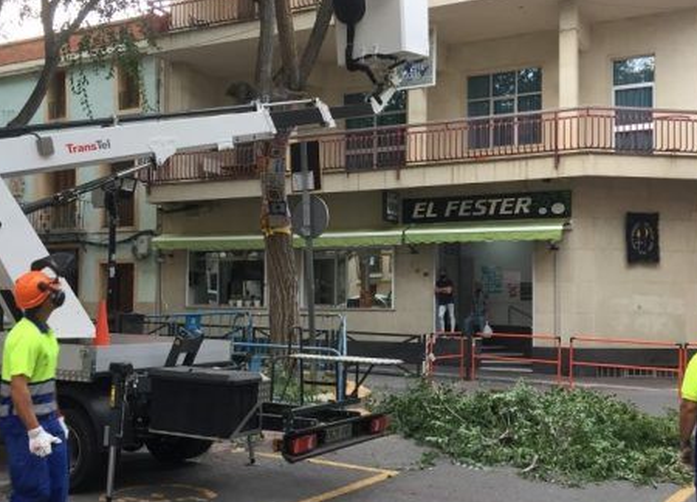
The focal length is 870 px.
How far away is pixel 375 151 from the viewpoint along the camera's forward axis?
20410 millimetres

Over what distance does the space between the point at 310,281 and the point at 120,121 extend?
366cm

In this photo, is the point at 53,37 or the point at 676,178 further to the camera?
the point at 676,178

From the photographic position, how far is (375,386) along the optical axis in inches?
564

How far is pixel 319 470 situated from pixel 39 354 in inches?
155

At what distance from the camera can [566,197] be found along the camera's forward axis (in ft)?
61.1

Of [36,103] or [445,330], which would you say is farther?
[445,330]

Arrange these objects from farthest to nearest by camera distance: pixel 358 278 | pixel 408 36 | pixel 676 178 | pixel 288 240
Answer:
1. pixel 358 278
2. pixel 676 178
3. pixel 288 240
4. pixel 408 36

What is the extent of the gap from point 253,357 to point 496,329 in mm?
13274

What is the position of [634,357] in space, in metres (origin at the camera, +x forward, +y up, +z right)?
(18.27, -2.20, 5.91)

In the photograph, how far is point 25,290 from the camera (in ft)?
16.5

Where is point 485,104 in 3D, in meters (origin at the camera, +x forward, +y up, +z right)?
(20.91, 3.47, 3.25)

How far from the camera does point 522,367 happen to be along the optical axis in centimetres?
1836

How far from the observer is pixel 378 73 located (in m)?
7.65

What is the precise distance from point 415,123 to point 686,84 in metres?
5.78

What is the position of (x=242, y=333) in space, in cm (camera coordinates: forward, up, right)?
(1647, -157, -201)

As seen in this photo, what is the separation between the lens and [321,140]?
21.0 meters

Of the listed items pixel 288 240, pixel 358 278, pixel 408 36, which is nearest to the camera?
pixel 408 36

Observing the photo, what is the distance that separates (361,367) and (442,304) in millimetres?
11839

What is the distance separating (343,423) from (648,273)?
13415 millimetres

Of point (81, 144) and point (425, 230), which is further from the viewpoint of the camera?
point (425, 230)

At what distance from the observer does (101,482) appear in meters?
7.39

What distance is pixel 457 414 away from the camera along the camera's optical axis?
9.87 meters
